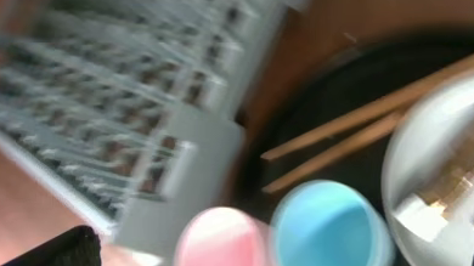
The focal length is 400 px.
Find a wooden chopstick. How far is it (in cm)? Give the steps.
Pixel: (381, 128)
Endpoints: (267, 192), (403, 116)
Size in pixels = sqrt((403 - 267)^2 + (192 - 116)^2) = 156 px
True size: about 15.1 cm
Distance = focal length * true size / size in pixels = 400 * 15.1 / 156 = 38.7 cm
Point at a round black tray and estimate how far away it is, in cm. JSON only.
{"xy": [376, 68], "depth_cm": 38.8}
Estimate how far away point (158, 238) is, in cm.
38.0
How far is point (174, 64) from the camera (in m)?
0.522
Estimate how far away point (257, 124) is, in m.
0.436
